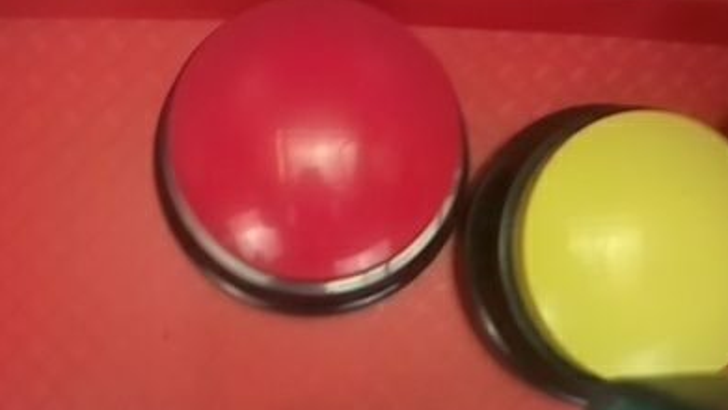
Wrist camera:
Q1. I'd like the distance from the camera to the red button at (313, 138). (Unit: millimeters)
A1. ~142 millimeters

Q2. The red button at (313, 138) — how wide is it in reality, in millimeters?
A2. ~75 millimeters

